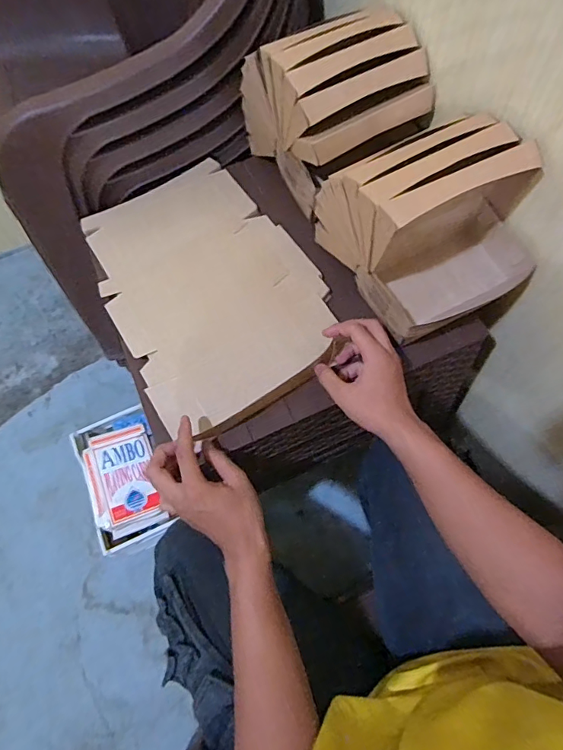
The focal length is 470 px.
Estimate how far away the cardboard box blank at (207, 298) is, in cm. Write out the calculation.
Opposite edges: (159, 187), (267, 406)
True size ≈ 34.3 cm
Apparent size = √((267 − 159)² + (406 − 187)²) = 244 px
Distance = focal length × true size / apparent size = 470 × 34.3 / 244 = 66.1 cm
